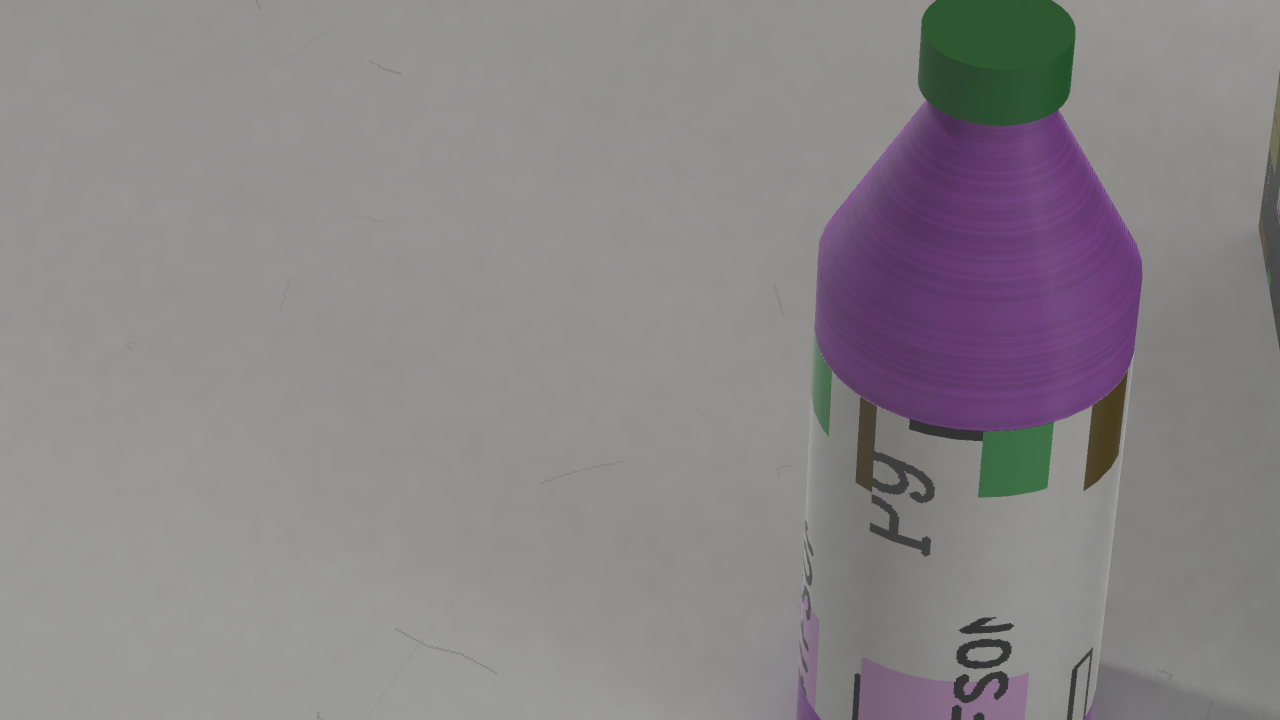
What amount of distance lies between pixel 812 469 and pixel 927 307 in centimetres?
6.4

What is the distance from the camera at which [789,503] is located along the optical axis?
0.883 meters

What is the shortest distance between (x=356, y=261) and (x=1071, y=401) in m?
0.281

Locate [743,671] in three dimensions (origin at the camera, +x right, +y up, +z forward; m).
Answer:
(0.024, -0.071, 0.836)

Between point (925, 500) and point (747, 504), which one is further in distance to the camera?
point (747, 504)

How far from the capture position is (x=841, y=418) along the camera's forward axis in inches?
29.45

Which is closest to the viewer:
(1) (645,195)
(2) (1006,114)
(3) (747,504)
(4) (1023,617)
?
(2) (1006,114)

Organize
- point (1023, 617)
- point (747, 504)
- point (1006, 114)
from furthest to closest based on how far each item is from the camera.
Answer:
point (747, 504) → point (1023, 617) → point (1006, 114)

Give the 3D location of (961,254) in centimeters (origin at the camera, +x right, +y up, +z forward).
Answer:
(6.3, 2.1, 71.7)

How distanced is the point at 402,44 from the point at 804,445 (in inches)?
8.27

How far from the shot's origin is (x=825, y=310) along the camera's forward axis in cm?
74.2

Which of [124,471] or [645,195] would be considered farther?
[645,195]

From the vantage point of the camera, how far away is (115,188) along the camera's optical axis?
38.78 inches

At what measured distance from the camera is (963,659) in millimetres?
768

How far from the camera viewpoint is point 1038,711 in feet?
2.571

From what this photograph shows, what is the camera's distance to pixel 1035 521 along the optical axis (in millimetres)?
748

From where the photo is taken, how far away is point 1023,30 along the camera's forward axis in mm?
710

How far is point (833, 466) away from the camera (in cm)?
75.8

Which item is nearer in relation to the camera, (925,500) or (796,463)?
(925,500)

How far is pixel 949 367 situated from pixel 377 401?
229 mm

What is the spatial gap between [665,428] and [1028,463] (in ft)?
0.600

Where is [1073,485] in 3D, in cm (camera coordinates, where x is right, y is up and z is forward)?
(8.9, -2.6, 74.7)

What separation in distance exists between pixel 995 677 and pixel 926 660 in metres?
0.015
